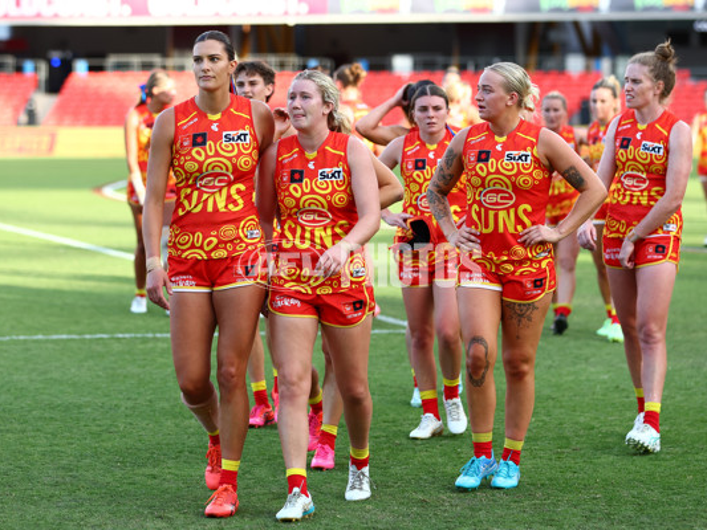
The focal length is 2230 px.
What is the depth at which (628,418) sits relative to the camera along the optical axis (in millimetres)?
13533

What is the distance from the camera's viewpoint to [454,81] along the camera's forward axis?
16.9 meters

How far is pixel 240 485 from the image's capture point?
10955mm

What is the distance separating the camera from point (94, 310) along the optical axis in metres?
21.4

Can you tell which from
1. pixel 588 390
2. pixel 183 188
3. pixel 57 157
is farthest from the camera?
pixel 57 157

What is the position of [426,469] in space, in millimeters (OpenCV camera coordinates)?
(377, 1059, 11514)

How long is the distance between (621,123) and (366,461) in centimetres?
296

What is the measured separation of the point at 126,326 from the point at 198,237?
10155 millimetres

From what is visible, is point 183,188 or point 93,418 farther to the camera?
point 93,418

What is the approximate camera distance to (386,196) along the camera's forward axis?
1044 cm

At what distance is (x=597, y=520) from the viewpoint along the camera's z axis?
9.72 meters

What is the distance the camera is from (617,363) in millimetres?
16711

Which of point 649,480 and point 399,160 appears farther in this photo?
point 399,160

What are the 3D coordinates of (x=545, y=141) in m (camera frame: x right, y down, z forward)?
(0.90, -0.58, 10.47)

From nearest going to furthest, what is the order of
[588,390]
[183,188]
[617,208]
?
[183,188] → [617,208] → [588,390]

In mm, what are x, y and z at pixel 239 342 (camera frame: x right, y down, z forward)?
(-506, 344, 9885)

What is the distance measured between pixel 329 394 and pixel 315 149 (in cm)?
224

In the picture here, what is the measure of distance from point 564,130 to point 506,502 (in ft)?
29.8

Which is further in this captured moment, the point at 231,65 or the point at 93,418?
the point at 93,418

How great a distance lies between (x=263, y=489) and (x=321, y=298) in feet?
4.51

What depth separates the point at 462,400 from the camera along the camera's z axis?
1492 cm

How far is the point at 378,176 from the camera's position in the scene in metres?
10.4

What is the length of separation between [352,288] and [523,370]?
1.25 m
